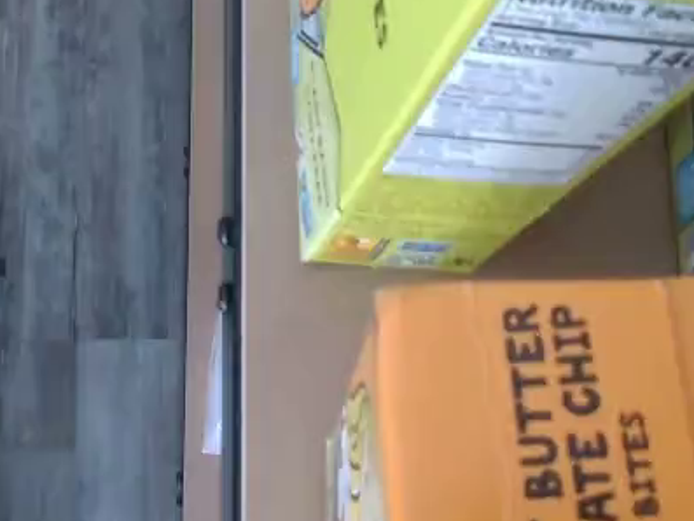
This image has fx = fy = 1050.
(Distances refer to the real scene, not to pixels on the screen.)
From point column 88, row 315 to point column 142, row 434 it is 0.125 metres.
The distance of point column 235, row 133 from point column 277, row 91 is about 0.019 metres.
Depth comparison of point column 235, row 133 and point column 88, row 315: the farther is point column 88, row 315.
